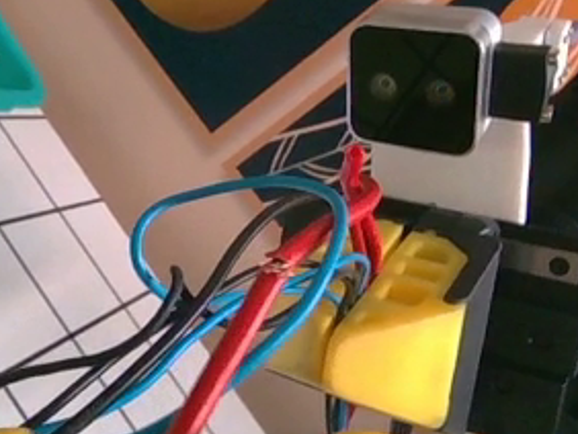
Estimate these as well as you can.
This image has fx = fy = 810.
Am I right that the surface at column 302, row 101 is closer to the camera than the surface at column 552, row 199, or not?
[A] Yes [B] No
[B]
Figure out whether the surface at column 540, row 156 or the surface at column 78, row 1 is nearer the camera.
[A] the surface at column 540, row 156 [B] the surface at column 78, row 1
[A]
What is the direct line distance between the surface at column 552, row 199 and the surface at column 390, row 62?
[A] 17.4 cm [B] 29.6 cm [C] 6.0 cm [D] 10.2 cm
[D]
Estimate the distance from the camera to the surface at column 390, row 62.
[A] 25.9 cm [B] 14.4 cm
[A]
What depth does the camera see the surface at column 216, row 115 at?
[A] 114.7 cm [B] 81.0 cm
[B]
